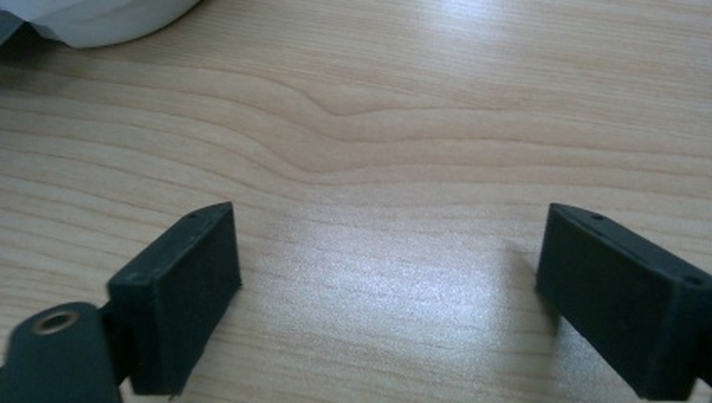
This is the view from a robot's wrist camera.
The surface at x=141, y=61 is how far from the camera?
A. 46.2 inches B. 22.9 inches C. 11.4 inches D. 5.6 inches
D

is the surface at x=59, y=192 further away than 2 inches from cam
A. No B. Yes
B

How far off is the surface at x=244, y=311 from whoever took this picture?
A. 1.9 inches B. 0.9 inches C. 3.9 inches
C

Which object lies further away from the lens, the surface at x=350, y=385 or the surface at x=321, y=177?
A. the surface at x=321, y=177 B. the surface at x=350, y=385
A

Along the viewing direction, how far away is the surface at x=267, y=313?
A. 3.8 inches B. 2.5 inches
A

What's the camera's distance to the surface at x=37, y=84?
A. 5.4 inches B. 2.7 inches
A

